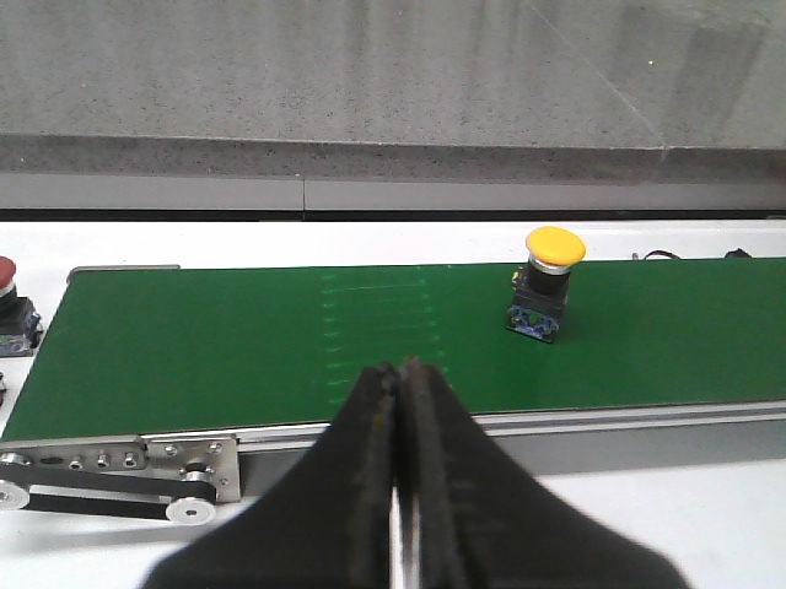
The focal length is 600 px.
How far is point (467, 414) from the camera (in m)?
0.093
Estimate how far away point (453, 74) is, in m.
0.744
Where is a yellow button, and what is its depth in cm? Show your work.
Location: (555, 246)
Edge pixels: (527, 246), (585, 246)
Apparent size = 585 − 527 = 58 px
True size ≈ 3.8 cm
Depth = focal length × true size / apparent size = 600 × 3.8 / 58 = 39.3 cm
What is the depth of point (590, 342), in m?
0.425
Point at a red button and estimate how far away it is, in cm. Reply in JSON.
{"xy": [6, 264], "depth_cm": 43.9}
